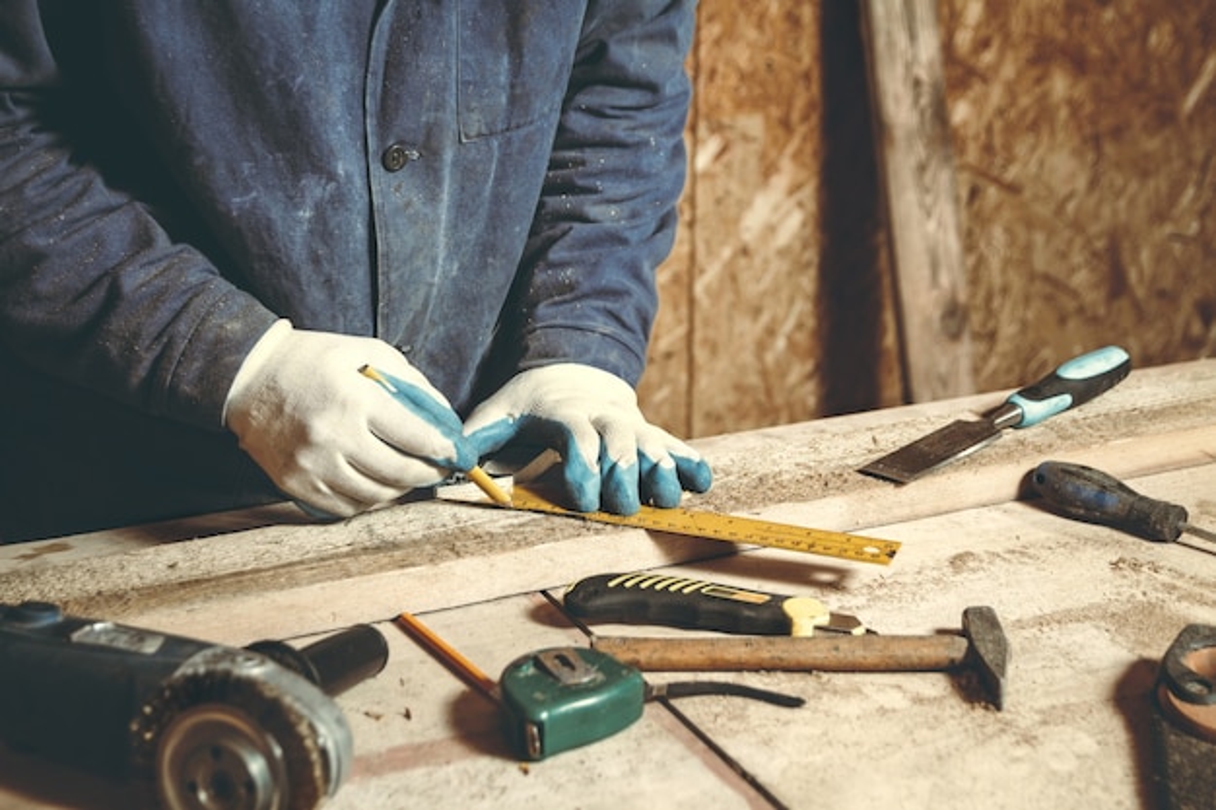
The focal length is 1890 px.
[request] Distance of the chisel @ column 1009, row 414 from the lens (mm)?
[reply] 1411mm
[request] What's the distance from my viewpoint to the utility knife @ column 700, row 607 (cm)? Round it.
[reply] 112cm
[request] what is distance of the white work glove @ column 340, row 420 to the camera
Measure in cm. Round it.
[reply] 123cm
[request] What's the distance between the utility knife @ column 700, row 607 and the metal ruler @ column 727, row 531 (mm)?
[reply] 109mm
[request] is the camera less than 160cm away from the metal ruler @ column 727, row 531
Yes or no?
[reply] Yes
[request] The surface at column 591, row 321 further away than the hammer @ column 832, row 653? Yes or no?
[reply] Yes
